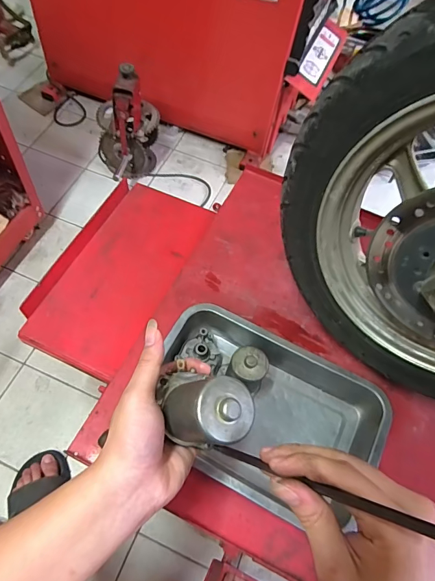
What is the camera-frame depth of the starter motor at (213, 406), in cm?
31.2
